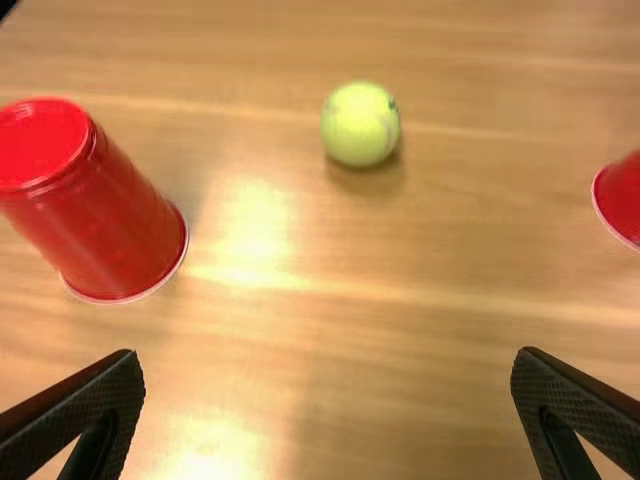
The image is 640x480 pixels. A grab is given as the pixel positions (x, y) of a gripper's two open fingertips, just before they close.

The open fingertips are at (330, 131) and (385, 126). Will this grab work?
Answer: No

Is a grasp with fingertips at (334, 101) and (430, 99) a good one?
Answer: No

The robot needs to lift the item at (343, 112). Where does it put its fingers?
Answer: [[306, 126], [411, 139]]

